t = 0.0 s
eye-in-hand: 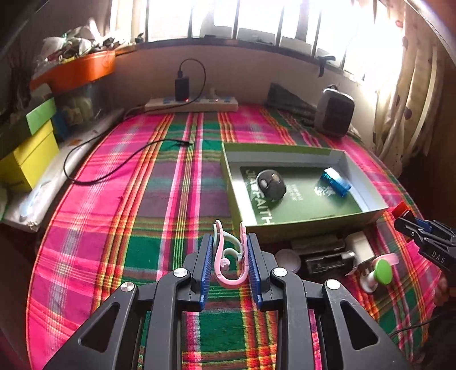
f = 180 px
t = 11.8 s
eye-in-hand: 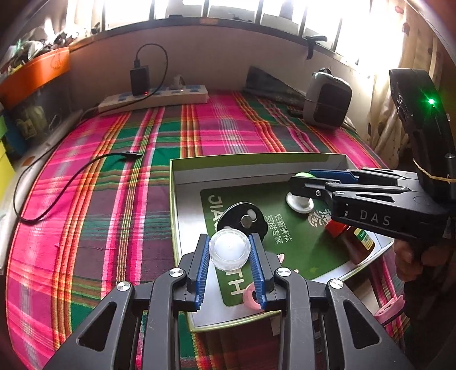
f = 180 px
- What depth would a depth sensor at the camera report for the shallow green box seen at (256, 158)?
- 18.6 cm.
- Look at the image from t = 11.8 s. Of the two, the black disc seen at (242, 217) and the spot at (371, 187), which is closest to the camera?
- The spot at (371, 187).
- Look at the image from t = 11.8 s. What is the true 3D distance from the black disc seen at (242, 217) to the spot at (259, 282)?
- 6.8 cm.
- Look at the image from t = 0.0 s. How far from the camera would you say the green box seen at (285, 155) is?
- 27.5 cm.
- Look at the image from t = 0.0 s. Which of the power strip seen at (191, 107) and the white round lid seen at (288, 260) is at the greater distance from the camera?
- The power strip.
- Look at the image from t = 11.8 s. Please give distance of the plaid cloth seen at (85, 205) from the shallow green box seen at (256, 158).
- 20.3 cm.
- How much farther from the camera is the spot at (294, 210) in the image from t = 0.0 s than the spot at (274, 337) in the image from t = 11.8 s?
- 11.2 cm.
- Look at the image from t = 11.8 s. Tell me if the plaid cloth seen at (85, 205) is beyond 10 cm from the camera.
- Yes.
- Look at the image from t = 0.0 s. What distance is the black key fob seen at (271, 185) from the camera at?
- 21.2 cm.
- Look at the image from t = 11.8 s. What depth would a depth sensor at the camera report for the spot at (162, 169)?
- 20.0 cm.
